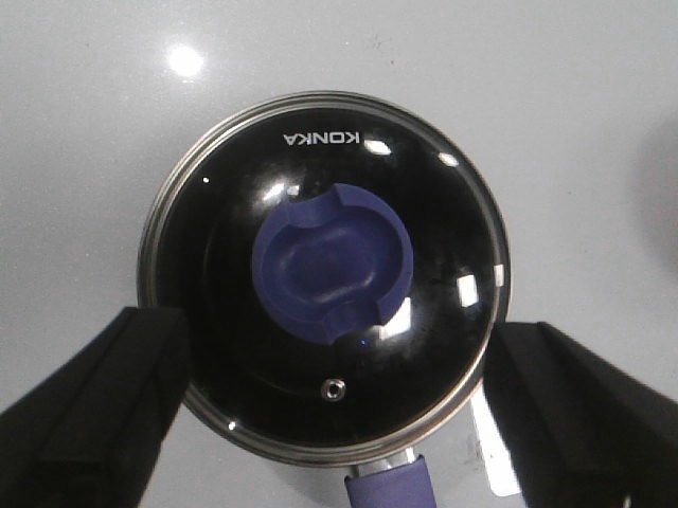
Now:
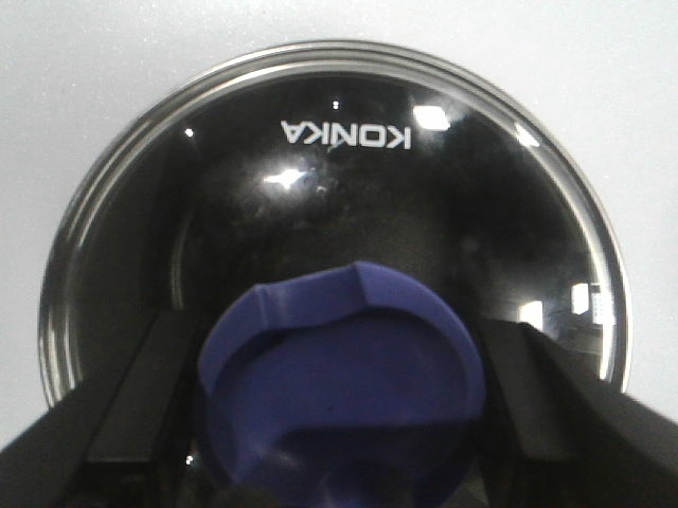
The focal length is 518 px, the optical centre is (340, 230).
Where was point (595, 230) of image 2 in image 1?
[474, 181]
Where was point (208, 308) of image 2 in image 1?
[247, 252]
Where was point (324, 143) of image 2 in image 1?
[309, 144]
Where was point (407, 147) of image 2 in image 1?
[357, 142]
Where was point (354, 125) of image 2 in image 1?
[325, 133]
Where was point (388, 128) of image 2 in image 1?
[345, 133]
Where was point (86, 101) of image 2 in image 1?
[137, 162]
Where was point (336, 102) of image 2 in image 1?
[313, 122]
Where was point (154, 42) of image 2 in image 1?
[183, 120]
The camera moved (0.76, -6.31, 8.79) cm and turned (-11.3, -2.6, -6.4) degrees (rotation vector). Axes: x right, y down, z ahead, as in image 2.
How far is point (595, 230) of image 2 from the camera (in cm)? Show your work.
In image 1: (474, 181)
Lens distortion: small
With the camera's turn undone = (474, 181) rotated by (11.3, 2.6, 6.4) degrees = (516, 91)
Disparity in y = 91 − 230 = -139 px
Pixels from centre = 91 − 230 = -139 px
Depth = (focal length × move down − pixels from centre × move ahead) / disparity = (518 × (-6.31) − (-139) × 8.79) / (-139) = (-3268.58 − (-1221.81)) / (-139) = -2046.77 / (-139) = 14.7 cm
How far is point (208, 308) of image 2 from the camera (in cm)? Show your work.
In image 1: (247, 252)
Lens distortion: small
With the camera's turn undone = (247, 252) rotated by (11.3, 2.6, 6.4) degrees = (274, 140)
Disparity in y = 140 − 308 = -168 px
Pixels from centre = 140 − 230 = -90 px
Depth = (focal length × move down − pixels from centre × move ahead) / disparity = (518 × (-6.31) − (-90) × 8.79) / (-168) = (-3268.58 − (-791.1)) / (-168) = -2477.48 / (-168) = 14.7 cm
